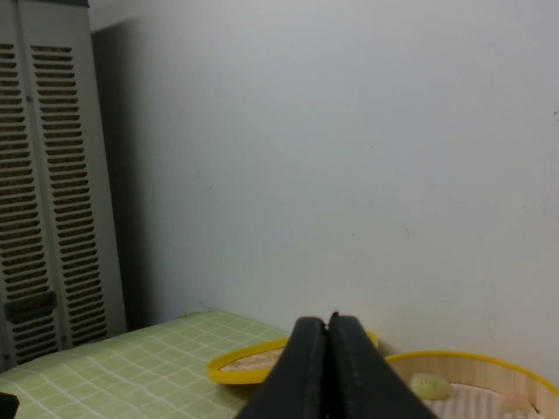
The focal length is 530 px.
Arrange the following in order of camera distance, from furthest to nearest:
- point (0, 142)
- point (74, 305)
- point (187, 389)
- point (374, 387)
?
point (74, 305) > point (0, 142) > point (187, 389) > point (374, 387)

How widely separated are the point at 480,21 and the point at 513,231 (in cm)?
26.4

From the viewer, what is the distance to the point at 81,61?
1244 mm

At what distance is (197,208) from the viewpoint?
1.156m

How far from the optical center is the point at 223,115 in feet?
3.404

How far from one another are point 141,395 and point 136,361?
0.133 m

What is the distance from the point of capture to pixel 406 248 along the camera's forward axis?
77.3 centimetres

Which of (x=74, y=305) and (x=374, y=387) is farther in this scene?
(x=74, y=305)

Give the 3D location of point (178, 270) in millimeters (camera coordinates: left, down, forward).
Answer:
(237, 145, 1256)

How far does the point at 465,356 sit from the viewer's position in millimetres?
709

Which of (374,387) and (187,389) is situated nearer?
(374,387)

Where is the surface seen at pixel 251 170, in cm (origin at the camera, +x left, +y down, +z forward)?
(5.2, -7.3, 100.1)

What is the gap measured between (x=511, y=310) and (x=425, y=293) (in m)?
0.127

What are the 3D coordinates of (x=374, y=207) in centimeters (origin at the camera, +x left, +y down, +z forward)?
(-14.6, -0.3, 80.6)

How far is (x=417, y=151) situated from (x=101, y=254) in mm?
849

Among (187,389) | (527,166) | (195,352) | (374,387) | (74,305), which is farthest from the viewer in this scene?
(74,305)

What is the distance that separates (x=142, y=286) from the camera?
139.6cm

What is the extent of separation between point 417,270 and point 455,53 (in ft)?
1.007

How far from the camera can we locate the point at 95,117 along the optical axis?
4.170ft

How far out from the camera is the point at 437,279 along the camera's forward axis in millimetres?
744

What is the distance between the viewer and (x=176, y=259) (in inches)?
49.31

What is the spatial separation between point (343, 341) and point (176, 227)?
1157 mm

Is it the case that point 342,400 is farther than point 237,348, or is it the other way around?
point 237,348
